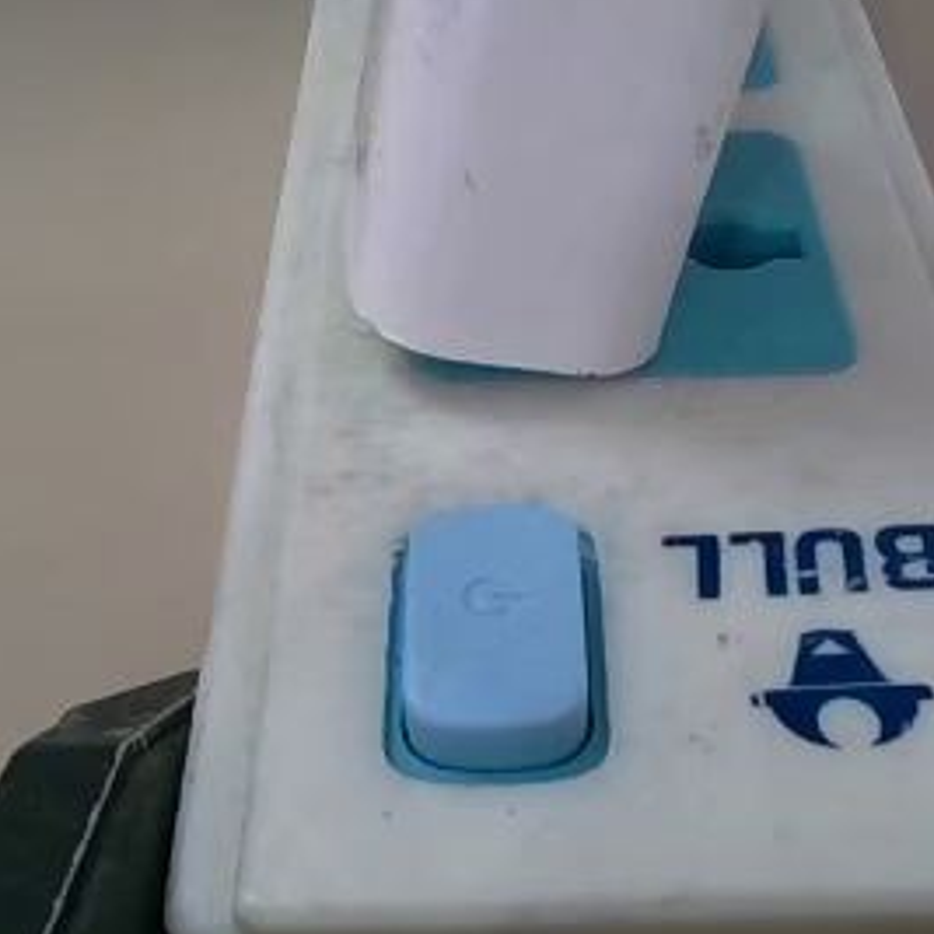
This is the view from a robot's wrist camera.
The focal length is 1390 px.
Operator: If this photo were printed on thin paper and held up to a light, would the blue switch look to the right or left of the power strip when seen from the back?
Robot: right
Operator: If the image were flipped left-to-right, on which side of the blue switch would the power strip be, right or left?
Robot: left
